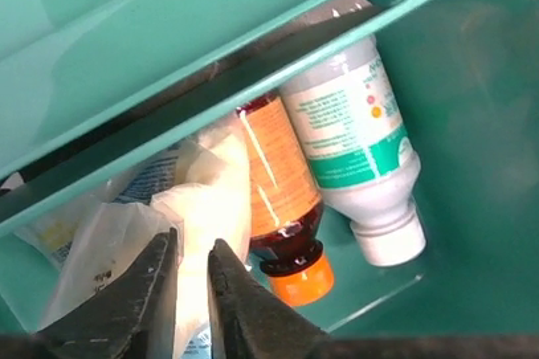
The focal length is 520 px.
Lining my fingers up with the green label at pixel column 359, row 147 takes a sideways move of 66 mm to the right.
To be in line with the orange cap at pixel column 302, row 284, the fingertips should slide 47 mm to the right.
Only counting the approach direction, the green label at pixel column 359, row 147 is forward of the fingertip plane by 64 mm.
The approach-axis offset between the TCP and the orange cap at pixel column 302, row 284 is 30 mm.
